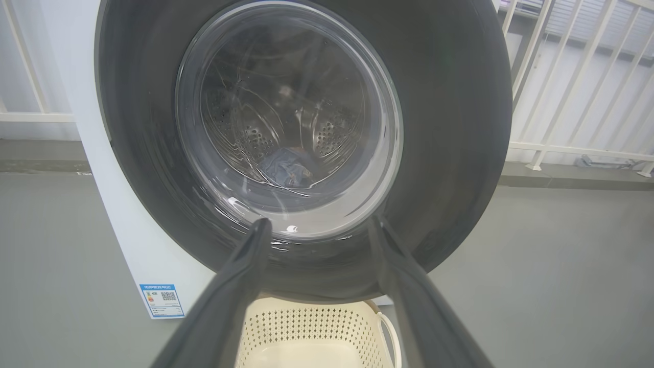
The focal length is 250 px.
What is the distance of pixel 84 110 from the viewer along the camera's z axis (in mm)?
311

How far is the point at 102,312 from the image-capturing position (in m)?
0.52

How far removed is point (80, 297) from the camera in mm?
541

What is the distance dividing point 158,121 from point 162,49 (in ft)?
0.31

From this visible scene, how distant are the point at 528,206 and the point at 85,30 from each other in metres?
1.52

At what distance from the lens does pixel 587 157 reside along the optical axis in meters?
1.36

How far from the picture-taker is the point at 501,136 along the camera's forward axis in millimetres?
227

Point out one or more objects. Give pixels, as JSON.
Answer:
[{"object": "door", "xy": [450, 127]}]

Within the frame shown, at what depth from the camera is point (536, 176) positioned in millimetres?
1329

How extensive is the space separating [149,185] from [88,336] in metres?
0.41

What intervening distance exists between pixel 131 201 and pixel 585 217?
1633 millimetres

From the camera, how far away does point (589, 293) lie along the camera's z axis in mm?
691

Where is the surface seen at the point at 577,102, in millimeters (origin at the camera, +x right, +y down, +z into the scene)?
(1318, -402, 1229)

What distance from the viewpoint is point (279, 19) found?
316mm

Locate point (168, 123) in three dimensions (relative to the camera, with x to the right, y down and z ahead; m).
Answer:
(-0.218, -0.077, 0.337)

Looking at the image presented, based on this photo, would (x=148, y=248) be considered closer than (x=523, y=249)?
Yes

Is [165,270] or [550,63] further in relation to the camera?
[550,63]
